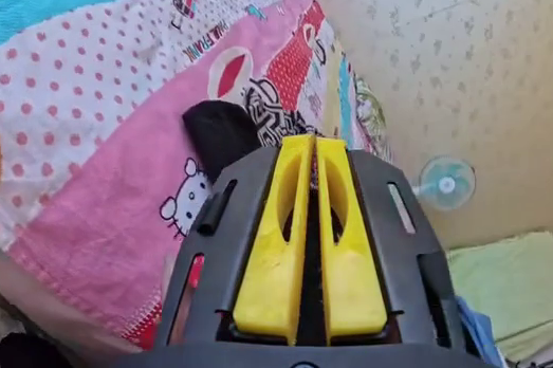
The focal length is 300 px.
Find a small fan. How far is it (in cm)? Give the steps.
Position in the image: (446, 183)
Opposite edges: (436, 209), (457, 159)
Span in the image = sqrt((457 - 436)^2 + (209 - 159)^2) = 54 px
Real span ≈ 33.7 cm
Depth = focal length * real span / span in the image = 300 * 33.7 / 54 = 187.2 cm
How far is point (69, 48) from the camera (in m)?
0.20
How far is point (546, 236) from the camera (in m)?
2.20
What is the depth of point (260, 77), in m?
0.56
